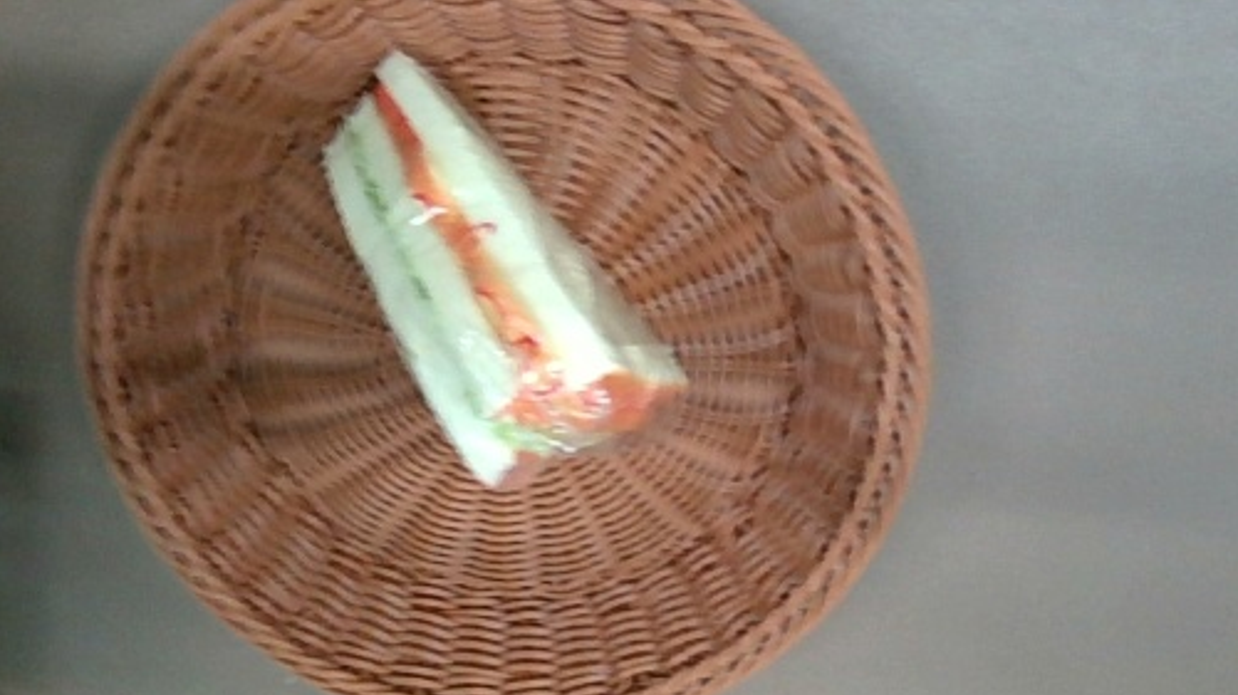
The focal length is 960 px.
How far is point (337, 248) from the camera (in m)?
0.357
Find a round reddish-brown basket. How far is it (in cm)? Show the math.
Pixel: (147, 416)
Edge pixels: (82, 330), (927, 330)
Apparent size = 927 - 82 = 845 px
Real size: about 28.8 cm
Depth = focal length * real size / apparent size = 960 * 28.8 / 845 = 32.7 cm
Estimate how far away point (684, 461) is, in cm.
38.3
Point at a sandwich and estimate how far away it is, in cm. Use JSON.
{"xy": [496, 285], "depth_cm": 26.5}
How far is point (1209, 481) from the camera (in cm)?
39.1
